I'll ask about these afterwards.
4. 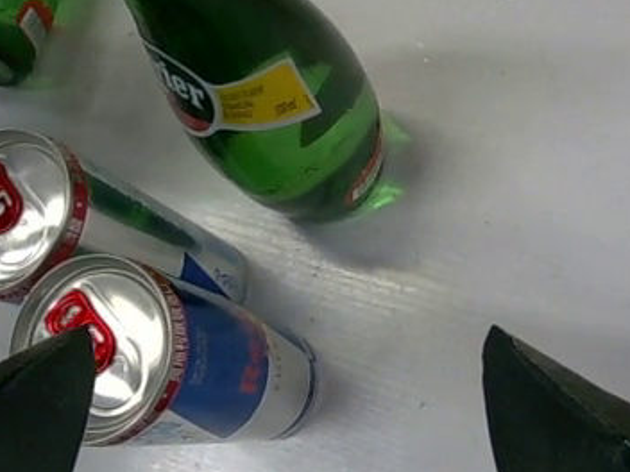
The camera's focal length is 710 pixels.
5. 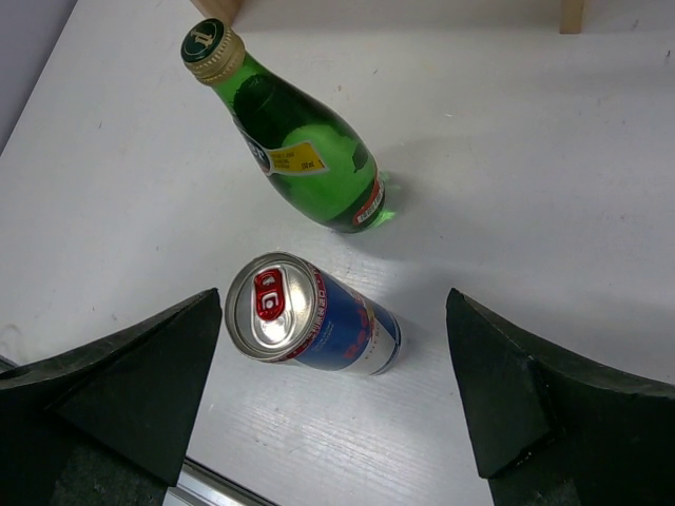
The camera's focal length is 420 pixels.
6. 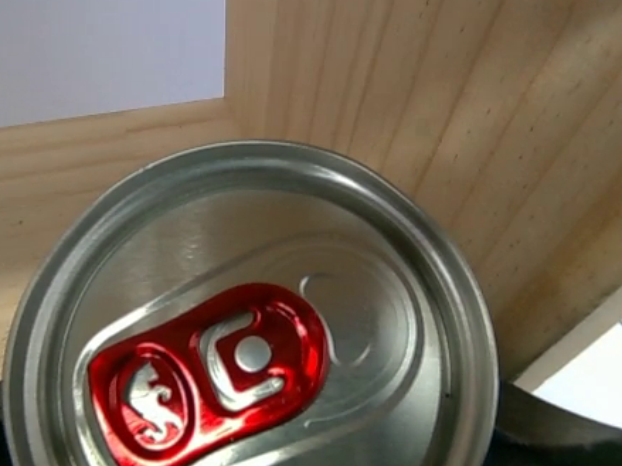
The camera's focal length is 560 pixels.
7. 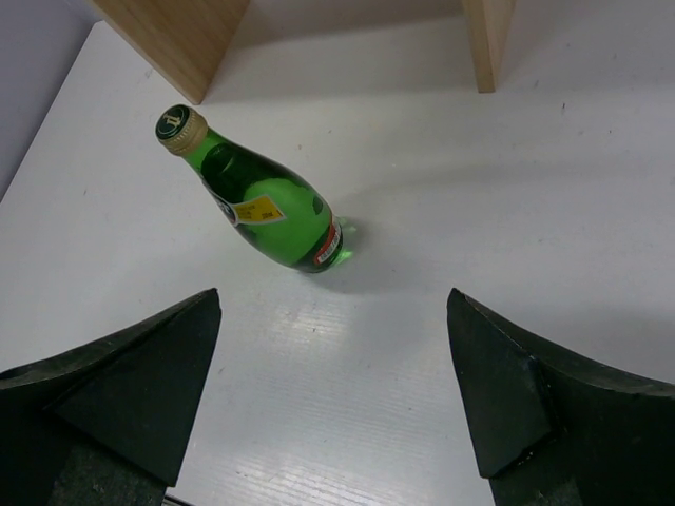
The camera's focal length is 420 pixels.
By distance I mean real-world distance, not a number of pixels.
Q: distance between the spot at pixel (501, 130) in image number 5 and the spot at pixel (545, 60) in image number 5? 2.6 in
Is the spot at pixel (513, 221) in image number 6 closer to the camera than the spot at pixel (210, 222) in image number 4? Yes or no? Yes
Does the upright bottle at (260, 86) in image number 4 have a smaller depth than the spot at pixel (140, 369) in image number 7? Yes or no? No
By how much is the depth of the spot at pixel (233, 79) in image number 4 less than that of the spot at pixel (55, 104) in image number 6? 5.7 in
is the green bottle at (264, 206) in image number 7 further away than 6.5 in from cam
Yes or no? Yes
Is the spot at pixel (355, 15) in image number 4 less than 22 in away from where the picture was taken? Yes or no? Yes
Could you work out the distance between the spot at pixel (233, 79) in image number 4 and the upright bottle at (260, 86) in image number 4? 0.4 in
